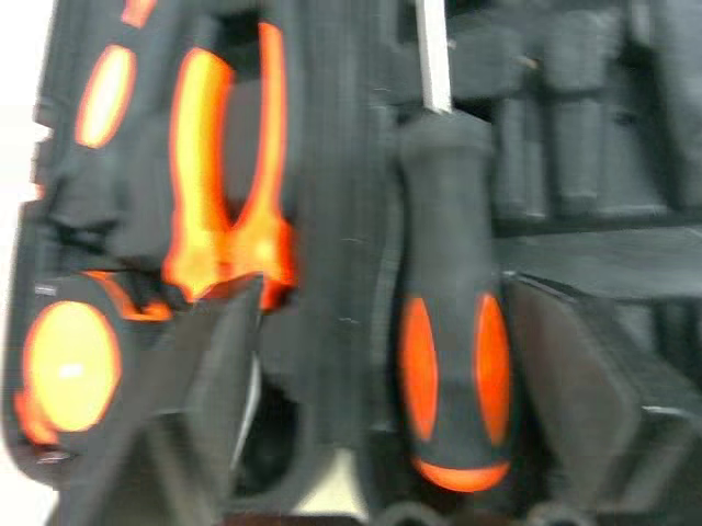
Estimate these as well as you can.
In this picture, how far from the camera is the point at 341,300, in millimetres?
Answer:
106 mm.
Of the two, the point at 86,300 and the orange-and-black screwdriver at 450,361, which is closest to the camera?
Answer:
The orange-and-black screwdriver at 450,361.
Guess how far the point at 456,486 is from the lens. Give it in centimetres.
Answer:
9.3 cm.
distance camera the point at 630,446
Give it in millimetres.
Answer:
62 mm.
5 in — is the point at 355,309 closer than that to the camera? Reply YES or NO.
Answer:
YES.
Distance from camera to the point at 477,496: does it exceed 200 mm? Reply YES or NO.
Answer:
NO.
